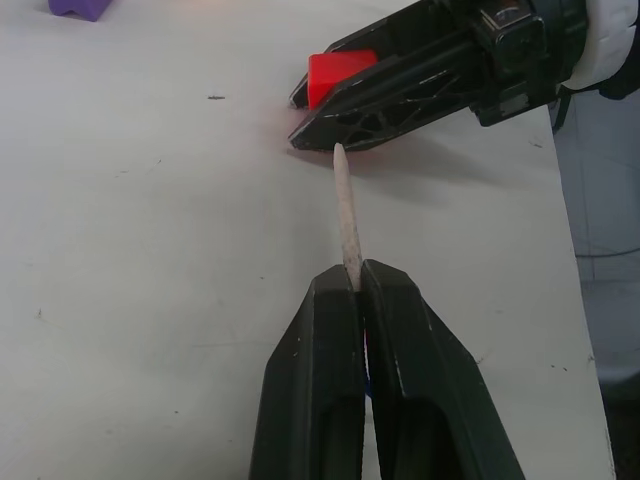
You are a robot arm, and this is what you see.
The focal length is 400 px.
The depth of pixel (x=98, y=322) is 11.4 centimeters.
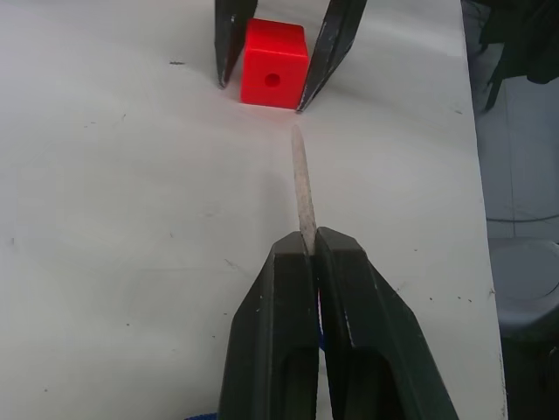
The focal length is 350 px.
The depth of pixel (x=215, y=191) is 13.8 centimeters.
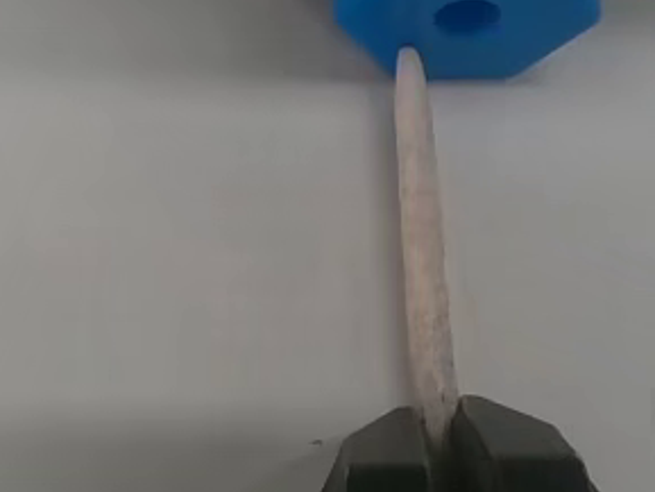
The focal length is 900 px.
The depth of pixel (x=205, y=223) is 11.3 centimeters.
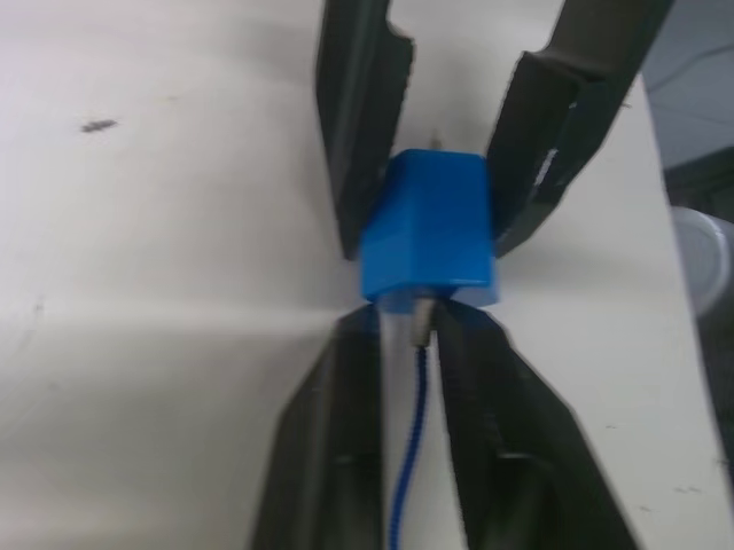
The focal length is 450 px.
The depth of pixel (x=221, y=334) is 9.5 centimeters.
